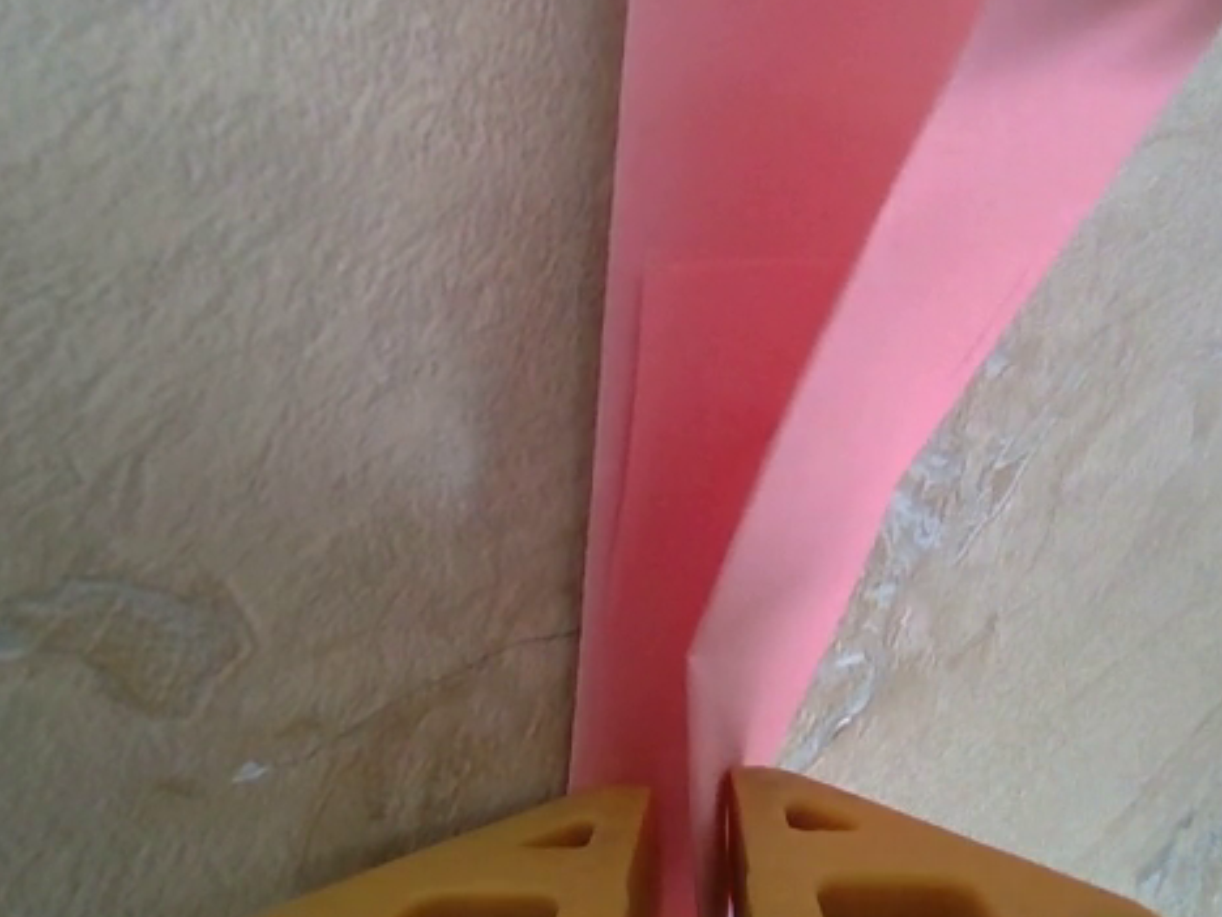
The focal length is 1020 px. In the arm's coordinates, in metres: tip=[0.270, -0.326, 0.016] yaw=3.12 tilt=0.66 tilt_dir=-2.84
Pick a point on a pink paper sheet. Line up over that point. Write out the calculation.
Pink paper sheet: at (909, 32)
Spot straight below the gripper: (679, 814)
Offset right in the picture ≈ 0.021 m
Offset up in the picture ≈ 0.068 m
Picture right, in the arm's axes = (cos(yaw), sin(yaw)) = (cos(3.12), sin(3.12)) = (-1.000, 0.022)
Picture up, in the arm's axes = (-sin(yaw), cos(yaw)) = (-0.022, -1.000)
Move = offset right · picture right + offset up · picture up = 0.021 · (-1.000, 0.022) + 0.068 · (-0.022, -1.000) = (-0.022, -0.068) m
New position = tip + move = (0.270, -0.326) + (-0.022, -0.068) = (0.248, -0.394) m
Length of the move = √((-0.022)² + (-0.068)²) = 0.071 m
Lined up to begin with (within 0.02 m)? 0.071 ≥ 0.02, so no
